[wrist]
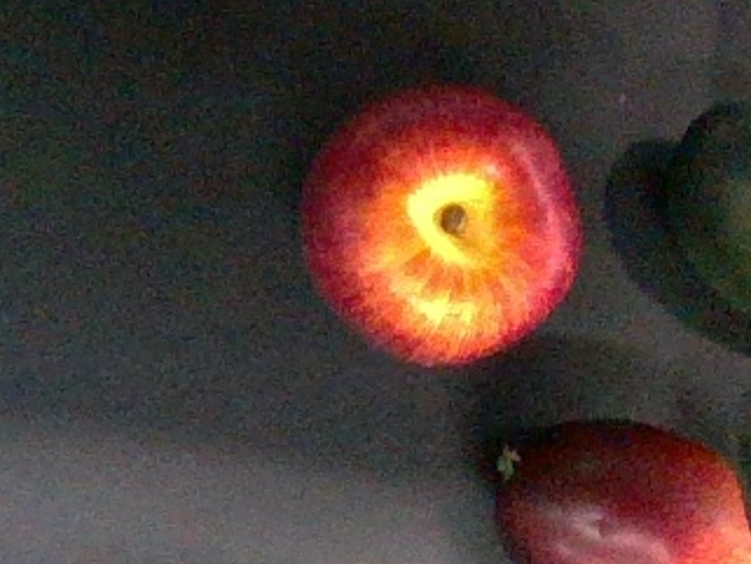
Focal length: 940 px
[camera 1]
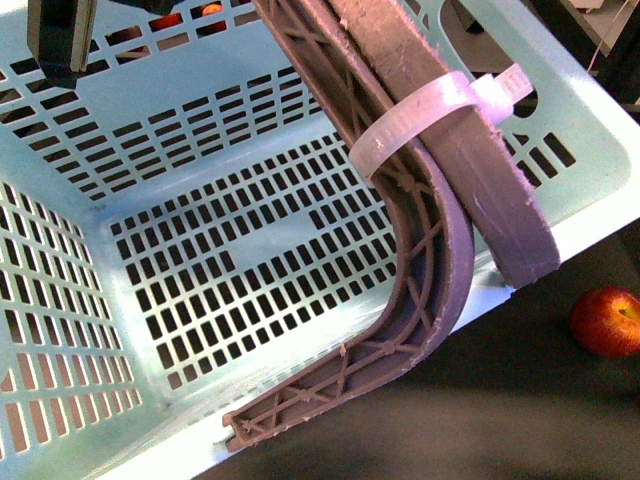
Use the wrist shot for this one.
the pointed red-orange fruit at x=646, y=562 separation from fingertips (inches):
7.4
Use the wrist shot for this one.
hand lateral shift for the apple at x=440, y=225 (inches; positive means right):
1.5
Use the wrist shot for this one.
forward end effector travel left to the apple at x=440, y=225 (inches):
5.7
